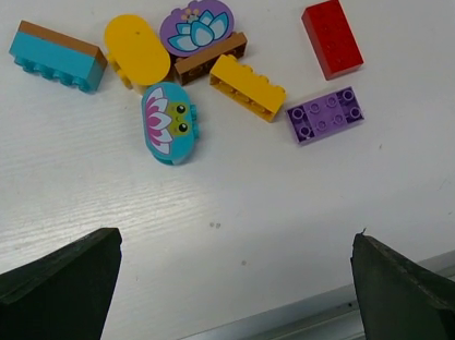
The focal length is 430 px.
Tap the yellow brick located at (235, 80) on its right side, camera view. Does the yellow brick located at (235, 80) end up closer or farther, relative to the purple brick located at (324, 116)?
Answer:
farther
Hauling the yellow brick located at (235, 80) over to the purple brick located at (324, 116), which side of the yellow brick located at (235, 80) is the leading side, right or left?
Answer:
right
